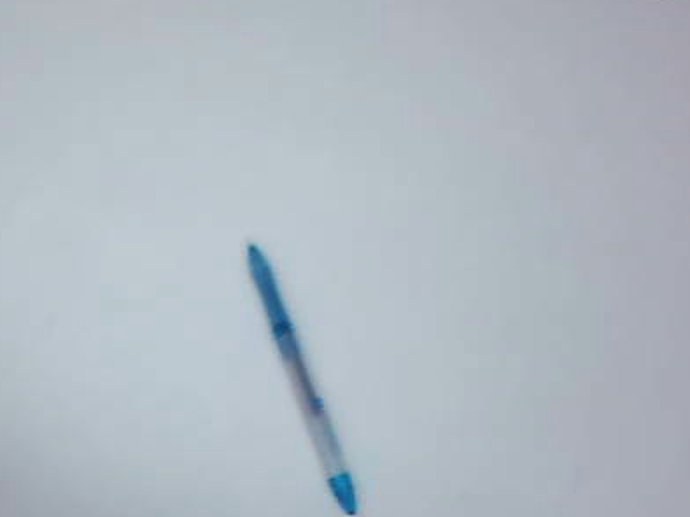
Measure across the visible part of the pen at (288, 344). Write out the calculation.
Physical span ~ 13.7 cm
Endpoints: (251, 243), (353, 516)
Apparent span = sqrt((353 - 251)**2 + (516 - 243)**2) = 291 px
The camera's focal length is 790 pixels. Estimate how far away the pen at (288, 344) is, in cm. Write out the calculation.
Distance from the camera = focal length * physical span / apparent span = 790 * 13.7 / 291 = 37.2 cm
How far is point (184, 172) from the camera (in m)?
0.416
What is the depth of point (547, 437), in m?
0.354
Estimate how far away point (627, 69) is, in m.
0.411
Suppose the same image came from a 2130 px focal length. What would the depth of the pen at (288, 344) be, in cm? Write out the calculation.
Distance from the camera = focal length * physical span / apparent span = 2130 * 13.7 / 291 = 100.3 cm
